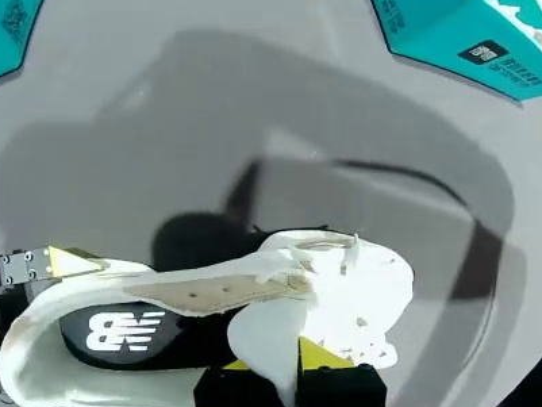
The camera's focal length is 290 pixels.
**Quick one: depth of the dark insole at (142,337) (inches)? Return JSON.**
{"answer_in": 6.3}

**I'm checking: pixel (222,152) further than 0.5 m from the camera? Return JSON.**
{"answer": false}

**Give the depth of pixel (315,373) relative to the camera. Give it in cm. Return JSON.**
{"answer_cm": 8.1}

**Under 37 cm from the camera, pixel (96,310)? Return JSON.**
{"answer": true}

